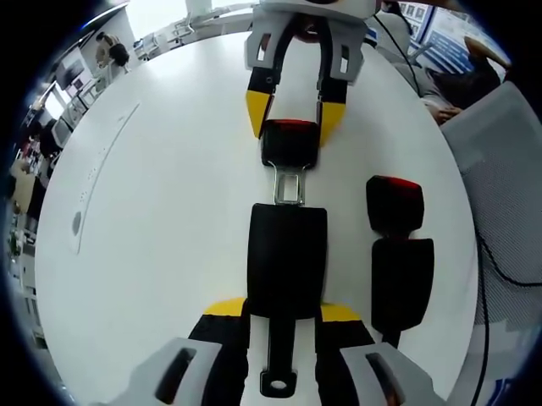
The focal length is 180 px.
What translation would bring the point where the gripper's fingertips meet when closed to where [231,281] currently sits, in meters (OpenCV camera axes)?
(-0.040, -0.009, 0.013)

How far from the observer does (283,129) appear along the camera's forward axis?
0.472 feet

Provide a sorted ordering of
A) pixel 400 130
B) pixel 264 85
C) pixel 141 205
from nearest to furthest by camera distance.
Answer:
pixel 264 85, pixel 141 205, pixel 400 130

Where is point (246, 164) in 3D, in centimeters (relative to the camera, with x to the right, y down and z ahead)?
(-3.1, -4.9, 15.9)

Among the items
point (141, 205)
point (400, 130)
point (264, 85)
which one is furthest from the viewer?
point (400, 130)

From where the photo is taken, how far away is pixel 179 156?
0.537 ft

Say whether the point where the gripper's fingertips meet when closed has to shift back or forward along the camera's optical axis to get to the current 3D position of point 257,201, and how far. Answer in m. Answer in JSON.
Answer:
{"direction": "forward", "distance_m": 0.032}

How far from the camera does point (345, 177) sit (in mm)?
156

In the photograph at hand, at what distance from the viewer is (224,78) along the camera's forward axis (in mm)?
213

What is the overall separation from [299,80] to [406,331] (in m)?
0.338

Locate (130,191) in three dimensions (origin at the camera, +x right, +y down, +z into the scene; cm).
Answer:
(-17.0, -3.0, 15.2)

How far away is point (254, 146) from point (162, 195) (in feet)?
0.343

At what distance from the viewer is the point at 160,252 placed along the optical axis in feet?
0.438

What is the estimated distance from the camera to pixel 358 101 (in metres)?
0.196

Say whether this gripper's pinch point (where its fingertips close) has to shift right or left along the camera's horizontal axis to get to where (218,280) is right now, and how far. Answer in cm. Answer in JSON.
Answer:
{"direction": "left", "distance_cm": 5.1}

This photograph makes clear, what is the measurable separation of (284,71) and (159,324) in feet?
1.193

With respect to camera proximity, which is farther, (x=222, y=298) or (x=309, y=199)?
(x=309, y=199)

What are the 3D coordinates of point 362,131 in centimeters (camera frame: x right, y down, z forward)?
(9.7, -10.0, 17.6)

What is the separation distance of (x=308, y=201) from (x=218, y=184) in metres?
0.081

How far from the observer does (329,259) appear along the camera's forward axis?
0.134m

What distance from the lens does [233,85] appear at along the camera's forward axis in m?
0.204

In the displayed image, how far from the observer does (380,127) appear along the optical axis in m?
0.181

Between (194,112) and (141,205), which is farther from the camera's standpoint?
(194,112)

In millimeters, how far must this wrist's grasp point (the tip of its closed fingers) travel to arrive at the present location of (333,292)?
40

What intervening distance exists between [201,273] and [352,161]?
172 mm

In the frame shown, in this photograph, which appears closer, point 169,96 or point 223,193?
point 223,193

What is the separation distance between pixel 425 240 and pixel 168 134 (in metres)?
0.288
